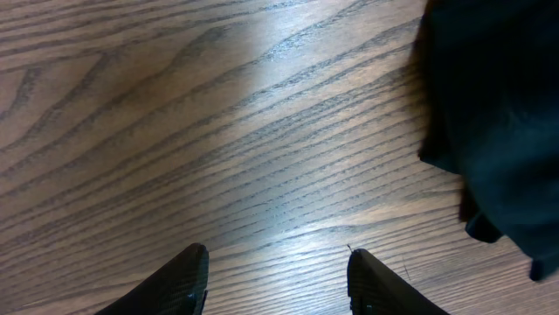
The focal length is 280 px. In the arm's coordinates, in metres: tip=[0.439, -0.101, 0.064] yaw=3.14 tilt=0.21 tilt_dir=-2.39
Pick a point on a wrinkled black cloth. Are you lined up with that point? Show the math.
Wrinkled black cloth: at (492, 141)
Where the gripper would land: (259, 181)
Gap right in the picture ~ 0.115 m
Gap up in the picture ~ 0.027 m
Picture right, in the arm's axes = (cos(yaw), sin(yaw)) = (cos(3.14), sin(3.14)) = (-1.000, 0.002)
Picture up, in the arm's axes = (-sin(yaw), cos(yaw)) = (-0.002, -1.000)
Move = gap right * picture right + gap up * picture up = 0.115 * (-1.000, 0.002) + 0.027 * (-0.002, -1.000) = (-0.115, -0.027) m
Goal = tip + move = (0.439, -0.101) + (-0.115, -0.027) = (0.324, -0.128) m
Distance to move = sqrt((-0.115)**2 + (-0.027)**2) = 0.118 m
Lined up (within 0.02 m)? 0.118 >= 0.02, so no
